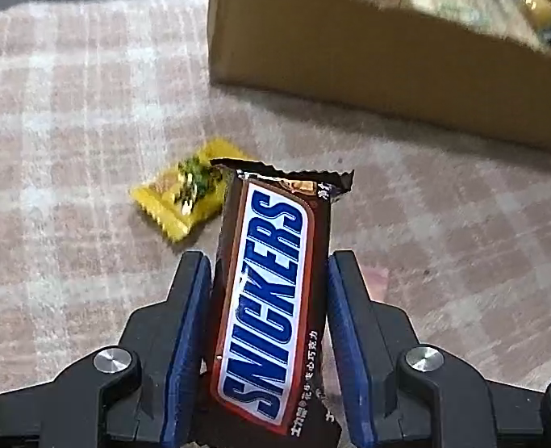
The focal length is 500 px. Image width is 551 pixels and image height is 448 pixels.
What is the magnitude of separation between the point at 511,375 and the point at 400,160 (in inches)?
4.08

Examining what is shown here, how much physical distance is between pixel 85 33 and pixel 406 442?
225mm

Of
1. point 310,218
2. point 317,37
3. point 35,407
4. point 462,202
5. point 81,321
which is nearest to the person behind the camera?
point 35,407

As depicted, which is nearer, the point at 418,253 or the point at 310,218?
the point at 310,218

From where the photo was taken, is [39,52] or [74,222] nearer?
[74,222]

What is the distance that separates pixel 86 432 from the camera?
66 millimetres

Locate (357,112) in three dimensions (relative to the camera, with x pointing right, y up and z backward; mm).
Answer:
(38, 51, -223)

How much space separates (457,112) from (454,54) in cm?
3.8

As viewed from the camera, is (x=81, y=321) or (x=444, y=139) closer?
(x=81, y=321)

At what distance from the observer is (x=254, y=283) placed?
0.110 metres

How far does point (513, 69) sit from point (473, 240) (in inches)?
2.90

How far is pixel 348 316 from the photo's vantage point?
0.099 metres

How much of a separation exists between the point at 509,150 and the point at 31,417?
23.2 centimetres

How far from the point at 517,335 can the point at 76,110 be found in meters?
0.202

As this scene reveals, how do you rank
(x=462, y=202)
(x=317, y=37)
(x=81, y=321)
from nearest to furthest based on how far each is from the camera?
(x=81, y=321) < (x=317, y=37) < (x=462, y=202)

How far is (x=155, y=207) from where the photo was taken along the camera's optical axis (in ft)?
0.562

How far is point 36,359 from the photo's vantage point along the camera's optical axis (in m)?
0.144

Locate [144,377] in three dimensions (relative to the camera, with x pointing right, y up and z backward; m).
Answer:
(-0.022, -0.027, -0.082)

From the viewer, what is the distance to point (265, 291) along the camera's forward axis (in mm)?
110

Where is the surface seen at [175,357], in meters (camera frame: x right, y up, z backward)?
(-0.018, -0.024, -0.086)

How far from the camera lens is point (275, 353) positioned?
0.339 feet

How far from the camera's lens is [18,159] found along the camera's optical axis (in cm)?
17.7

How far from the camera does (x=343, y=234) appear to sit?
18.8 cm
